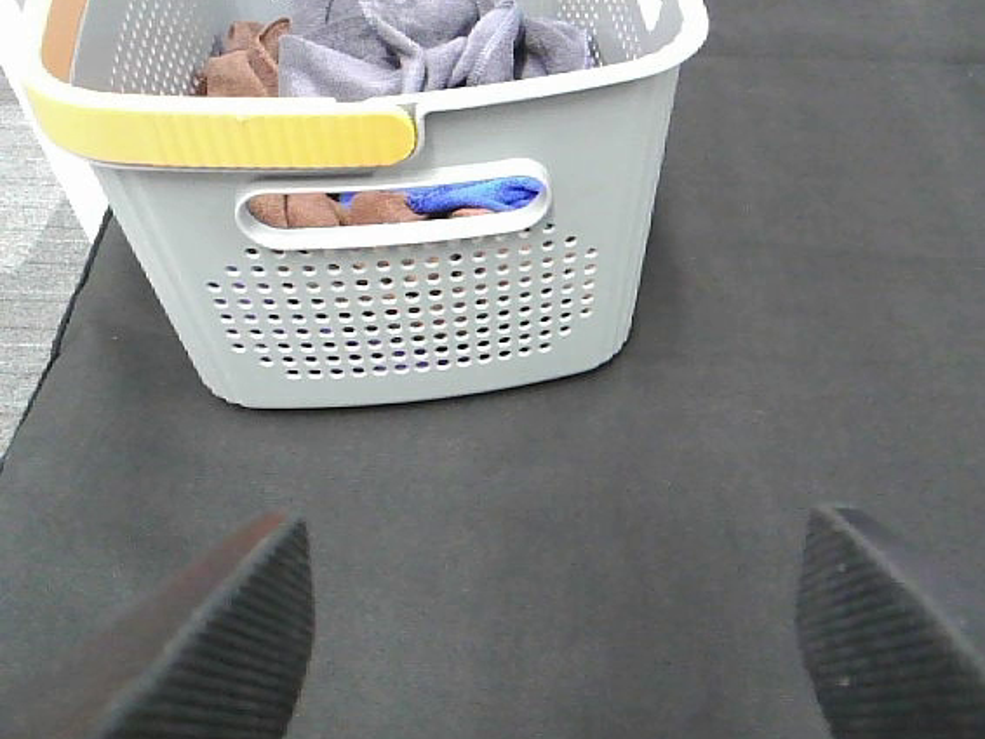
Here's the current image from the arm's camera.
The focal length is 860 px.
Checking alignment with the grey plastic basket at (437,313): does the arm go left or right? Aligning the TCP with the grey plastic basket at (437,313) requires a shift to the left.
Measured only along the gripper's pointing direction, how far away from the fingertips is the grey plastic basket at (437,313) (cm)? The grey plastic basket at (437,313) lies ahead of the gripper tips, along the gripper axis, by 27.0 cm.
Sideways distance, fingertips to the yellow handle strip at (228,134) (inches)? Centering the tool tip on the yellow handle strip at (228,134) calls for a sideways translation of 4.3 in to the left.
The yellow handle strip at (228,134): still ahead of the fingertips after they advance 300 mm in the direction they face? no
